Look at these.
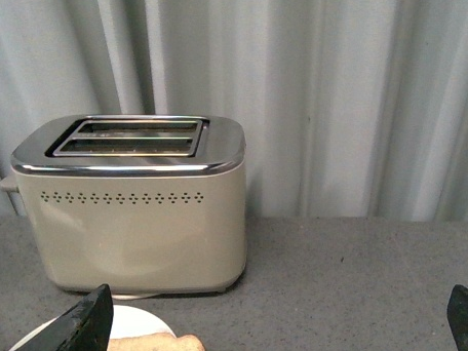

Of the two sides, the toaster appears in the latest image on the left.
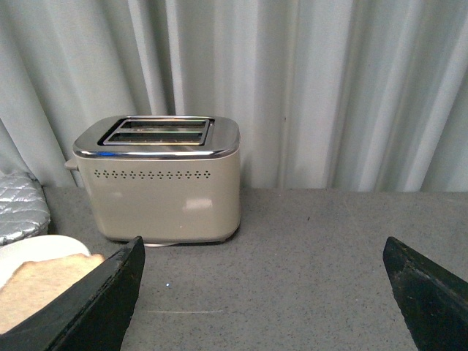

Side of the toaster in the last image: left.
